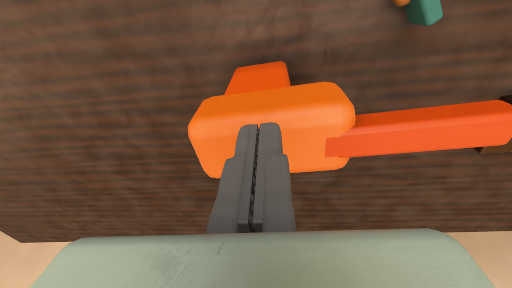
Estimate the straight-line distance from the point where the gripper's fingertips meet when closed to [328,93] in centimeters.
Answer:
6.3

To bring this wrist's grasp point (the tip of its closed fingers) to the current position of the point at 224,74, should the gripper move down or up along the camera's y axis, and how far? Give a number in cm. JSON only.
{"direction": "up", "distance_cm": 7.8}

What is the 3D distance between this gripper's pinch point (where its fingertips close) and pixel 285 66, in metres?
0.138

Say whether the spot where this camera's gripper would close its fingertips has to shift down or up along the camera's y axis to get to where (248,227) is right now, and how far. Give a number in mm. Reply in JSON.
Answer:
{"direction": "down", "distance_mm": 47}

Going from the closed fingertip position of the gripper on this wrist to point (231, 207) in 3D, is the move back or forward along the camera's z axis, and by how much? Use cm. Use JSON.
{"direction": "back", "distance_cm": 6.8}

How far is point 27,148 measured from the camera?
1.273 feet

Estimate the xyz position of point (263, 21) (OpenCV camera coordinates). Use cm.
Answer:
(0.9, -14.7, 23.7)

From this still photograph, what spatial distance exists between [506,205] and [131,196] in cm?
81.8

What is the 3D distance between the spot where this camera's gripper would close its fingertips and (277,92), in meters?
0.052

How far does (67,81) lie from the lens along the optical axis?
0.976ft

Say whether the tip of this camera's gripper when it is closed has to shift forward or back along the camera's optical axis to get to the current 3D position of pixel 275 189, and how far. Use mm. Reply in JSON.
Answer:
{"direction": "back", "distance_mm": 64}

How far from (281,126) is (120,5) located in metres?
0.251

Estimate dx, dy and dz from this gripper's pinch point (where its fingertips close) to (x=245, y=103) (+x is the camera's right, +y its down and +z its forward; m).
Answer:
(-0.013, -0.014, 0.035)

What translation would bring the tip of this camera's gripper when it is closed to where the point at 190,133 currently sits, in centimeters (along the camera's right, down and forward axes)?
(-5.9, 1.2, 3.0)

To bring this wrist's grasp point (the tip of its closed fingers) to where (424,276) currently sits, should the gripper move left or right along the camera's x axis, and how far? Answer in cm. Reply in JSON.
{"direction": "right", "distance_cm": 2.3}

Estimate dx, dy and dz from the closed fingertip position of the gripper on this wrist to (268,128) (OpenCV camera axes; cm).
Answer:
(0.2, 1.2, -3.2)

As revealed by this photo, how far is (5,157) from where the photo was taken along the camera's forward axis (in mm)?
407

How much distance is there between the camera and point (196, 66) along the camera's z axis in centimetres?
27.3

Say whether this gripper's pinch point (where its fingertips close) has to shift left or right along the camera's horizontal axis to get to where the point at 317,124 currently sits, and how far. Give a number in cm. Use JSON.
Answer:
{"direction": "right", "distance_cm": 4.2}

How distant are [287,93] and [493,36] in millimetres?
274
